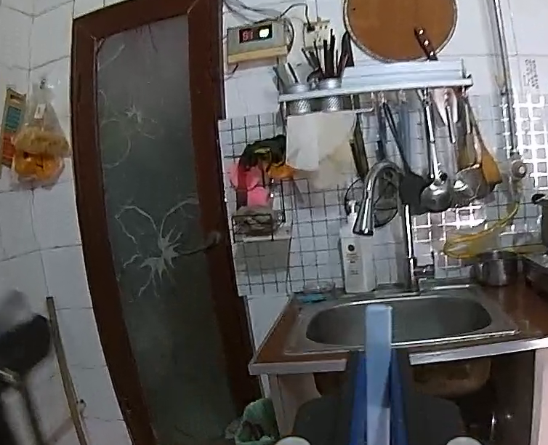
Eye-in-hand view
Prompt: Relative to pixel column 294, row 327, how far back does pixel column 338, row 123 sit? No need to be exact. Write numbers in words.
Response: Seventeen centimetres.

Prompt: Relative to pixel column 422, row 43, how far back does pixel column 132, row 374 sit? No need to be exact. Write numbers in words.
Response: Thirty-nine centimetres.

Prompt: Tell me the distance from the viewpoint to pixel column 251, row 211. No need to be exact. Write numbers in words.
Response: One hundred thirty-seven centimetres.

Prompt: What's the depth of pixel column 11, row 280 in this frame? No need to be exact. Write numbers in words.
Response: One hundred fifty-two centimetres.

